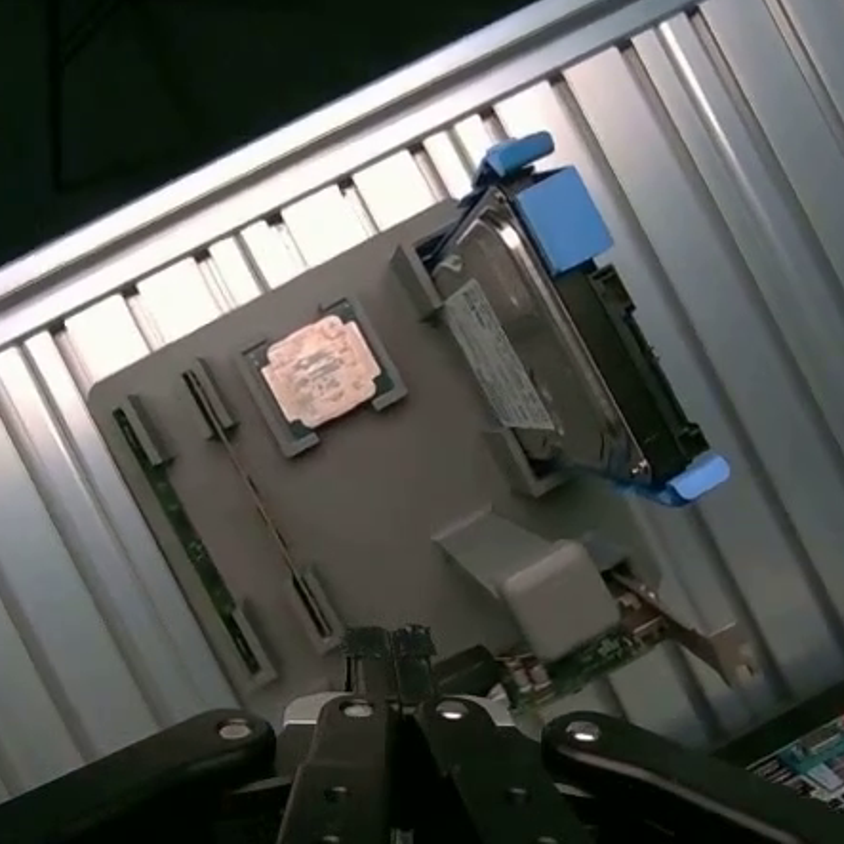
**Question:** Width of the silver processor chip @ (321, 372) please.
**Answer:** 4.9 cm.

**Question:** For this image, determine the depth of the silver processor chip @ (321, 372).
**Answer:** 34.9 cm.

